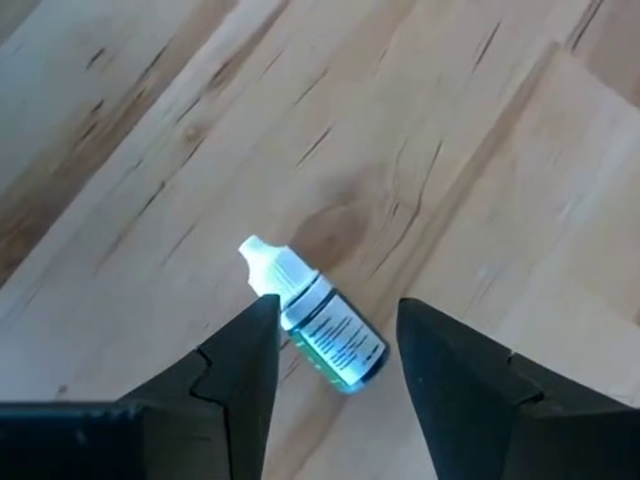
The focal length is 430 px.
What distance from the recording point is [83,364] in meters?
0.117

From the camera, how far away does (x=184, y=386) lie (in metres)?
0.061

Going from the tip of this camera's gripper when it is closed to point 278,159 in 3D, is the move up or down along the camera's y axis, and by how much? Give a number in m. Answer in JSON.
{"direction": "up", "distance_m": 0.044}

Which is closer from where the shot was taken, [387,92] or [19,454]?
[19,454]

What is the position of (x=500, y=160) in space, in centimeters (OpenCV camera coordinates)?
(5.9, -2.6, 14.2)

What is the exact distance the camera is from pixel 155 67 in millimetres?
128

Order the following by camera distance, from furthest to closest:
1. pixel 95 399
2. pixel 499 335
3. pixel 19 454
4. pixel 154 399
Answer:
pixel 499 335 → pixel 95 399 → pixel 154 399 → pixel 19 454

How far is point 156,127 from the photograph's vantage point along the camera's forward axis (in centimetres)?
12.6

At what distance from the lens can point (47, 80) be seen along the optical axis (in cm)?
12.2

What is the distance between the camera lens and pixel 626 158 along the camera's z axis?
15.0cm

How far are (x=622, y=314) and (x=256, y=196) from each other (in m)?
0.126

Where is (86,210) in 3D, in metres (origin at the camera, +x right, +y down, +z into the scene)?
(-0.067, -0.009, 0.121)

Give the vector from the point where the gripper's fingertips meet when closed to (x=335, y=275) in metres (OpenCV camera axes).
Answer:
(-0.003, -0.009, 0.021)

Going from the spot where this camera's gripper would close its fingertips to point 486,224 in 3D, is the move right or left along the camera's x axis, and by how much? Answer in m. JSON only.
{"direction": "right", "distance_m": 0.046}

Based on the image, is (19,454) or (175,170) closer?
(19,454)

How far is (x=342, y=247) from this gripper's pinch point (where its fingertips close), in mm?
28

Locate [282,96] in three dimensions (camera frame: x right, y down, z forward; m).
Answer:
(-0.012, -0.044, 0.133)

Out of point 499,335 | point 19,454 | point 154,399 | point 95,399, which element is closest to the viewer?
point 19,454

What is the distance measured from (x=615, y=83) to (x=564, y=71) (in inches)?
0.77

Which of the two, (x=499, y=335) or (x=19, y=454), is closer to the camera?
(x=19, y=454)

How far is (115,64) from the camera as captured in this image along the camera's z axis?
12.6 centimetres

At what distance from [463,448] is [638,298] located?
0.359ft

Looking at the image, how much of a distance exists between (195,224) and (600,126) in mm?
139

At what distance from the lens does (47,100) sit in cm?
12.2

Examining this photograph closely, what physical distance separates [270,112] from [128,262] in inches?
2.40

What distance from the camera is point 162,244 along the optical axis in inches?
4.86

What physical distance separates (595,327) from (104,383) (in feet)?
0.500
